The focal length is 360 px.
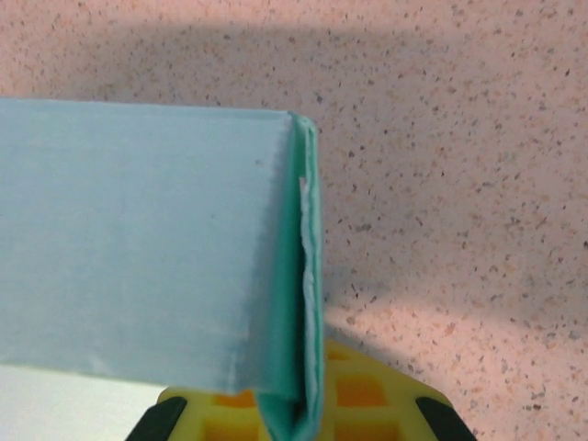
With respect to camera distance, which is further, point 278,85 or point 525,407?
point 278,85

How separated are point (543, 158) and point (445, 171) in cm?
4.5

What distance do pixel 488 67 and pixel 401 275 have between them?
115 mm

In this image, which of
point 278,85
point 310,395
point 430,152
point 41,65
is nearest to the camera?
point 310,395

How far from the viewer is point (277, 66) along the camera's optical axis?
20.1cm

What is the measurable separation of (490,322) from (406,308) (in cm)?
3.6

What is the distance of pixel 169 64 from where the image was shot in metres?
0.214

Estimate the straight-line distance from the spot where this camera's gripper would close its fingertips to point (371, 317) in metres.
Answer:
0.080

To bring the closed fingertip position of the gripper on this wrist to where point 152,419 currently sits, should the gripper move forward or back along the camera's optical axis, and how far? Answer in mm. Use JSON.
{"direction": "back", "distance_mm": 36}

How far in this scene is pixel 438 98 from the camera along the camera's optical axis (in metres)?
0.182

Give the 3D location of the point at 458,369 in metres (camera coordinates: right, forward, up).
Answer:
(0.071, 0.155, -0.063)

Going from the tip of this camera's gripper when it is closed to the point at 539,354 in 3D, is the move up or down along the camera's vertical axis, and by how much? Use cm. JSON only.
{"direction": "down", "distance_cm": 2.0}

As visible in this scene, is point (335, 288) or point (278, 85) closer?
point (335, 288)

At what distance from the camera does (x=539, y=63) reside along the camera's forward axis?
0.177 m

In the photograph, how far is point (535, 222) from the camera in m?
0.162

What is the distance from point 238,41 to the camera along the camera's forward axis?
0.687 feet

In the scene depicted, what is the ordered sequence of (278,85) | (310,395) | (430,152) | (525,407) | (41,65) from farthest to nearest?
(41,65)
(278,85)
(430,152)
(525,407)
(310,395)

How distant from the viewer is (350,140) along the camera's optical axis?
18.5 cm

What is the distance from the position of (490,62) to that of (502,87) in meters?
0.015

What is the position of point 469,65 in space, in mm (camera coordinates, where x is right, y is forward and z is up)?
(89, 183, 81)

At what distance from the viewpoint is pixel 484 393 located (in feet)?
0.495

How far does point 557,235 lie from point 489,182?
37mm

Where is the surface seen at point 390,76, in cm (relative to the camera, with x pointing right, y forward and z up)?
(5.0, 18.9, 7.8)

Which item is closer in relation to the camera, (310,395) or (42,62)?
(310,395)

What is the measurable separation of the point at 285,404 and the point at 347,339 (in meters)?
0.110

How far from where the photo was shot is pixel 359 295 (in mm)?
168

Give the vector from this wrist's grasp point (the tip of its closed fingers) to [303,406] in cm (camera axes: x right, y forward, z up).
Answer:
(0.0, -3.3, 0.4)
